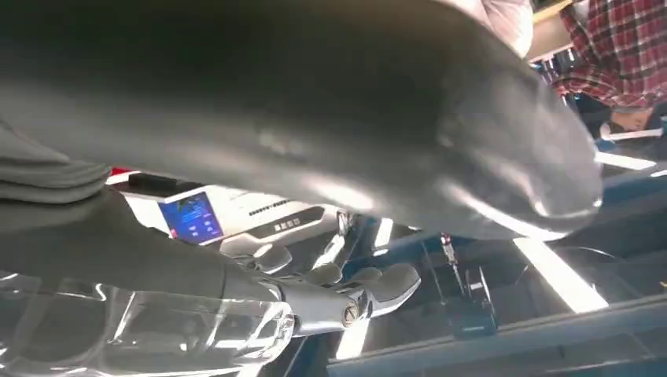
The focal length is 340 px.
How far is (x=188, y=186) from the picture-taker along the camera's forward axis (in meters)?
1.19

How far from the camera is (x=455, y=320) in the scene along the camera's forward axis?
7.210 ft
